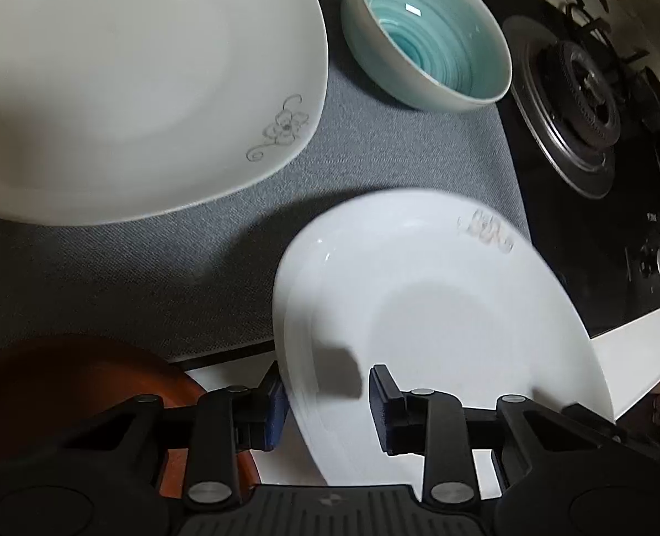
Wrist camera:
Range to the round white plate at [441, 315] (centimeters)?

The round white plate at [441, 315] sits about 20.0cm away.

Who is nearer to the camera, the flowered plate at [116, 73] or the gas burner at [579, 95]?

The flowered plate.

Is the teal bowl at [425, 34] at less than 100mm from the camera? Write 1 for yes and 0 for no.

0

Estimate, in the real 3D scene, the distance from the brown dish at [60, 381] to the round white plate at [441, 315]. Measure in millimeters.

About 176mm.

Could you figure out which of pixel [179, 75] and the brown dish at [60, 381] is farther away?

That's pixel [179, 75].

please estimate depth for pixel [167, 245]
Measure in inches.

Pixel [167, 245] sits about 6.5in away.

